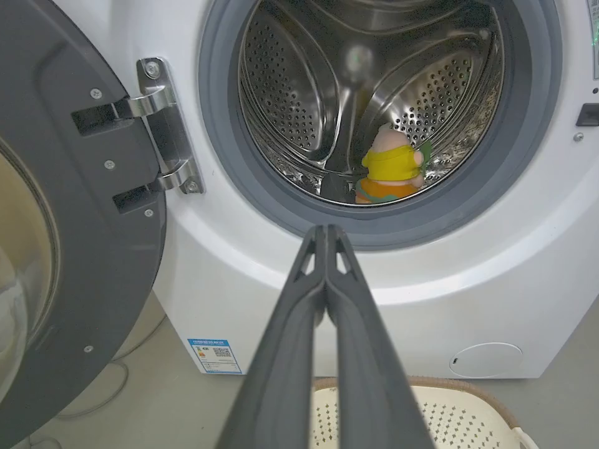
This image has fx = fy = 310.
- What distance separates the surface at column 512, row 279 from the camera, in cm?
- Around 35.5 cm.
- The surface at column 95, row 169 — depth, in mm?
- The camera is 267 mm from the surface at column 95, row 169.
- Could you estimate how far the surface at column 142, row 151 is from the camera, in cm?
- The camera is 28.5 cm from the surface at column 142, row 151.
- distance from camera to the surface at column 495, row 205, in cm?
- Somewhere near 32.5 cm.
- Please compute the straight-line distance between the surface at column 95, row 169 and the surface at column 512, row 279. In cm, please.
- Somewhere around 46.1 cm.
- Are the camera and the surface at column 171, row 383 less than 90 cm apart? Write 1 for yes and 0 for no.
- 1
